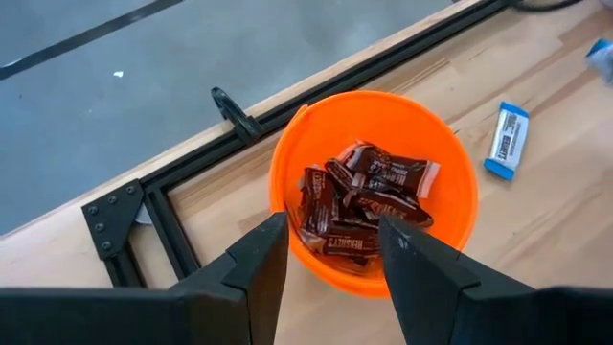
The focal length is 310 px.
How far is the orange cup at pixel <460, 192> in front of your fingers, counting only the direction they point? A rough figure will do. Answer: About 12 cm
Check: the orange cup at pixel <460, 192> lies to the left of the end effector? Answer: No
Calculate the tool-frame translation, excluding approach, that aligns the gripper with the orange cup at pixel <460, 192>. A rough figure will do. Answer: 10 cm right, 4 cm down
